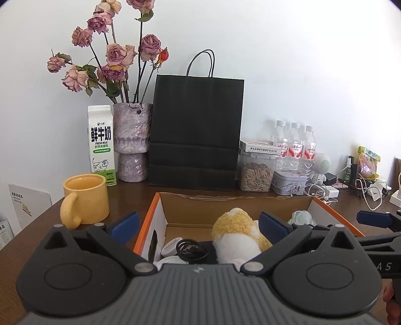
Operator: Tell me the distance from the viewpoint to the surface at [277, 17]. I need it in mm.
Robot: About 503 millimeters
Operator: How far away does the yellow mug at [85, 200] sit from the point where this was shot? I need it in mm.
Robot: About 297 millimeters
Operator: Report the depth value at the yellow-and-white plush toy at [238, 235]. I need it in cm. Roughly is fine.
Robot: About 21 centimeters
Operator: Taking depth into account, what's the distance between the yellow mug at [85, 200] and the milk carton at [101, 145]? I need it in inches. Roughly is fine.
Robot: About 9 inches
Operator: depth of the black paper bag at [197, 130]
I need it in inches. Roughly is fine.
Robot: About 20 inches
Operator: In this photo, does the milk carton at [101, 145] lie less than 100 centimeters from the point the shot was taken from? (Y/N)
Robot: Y
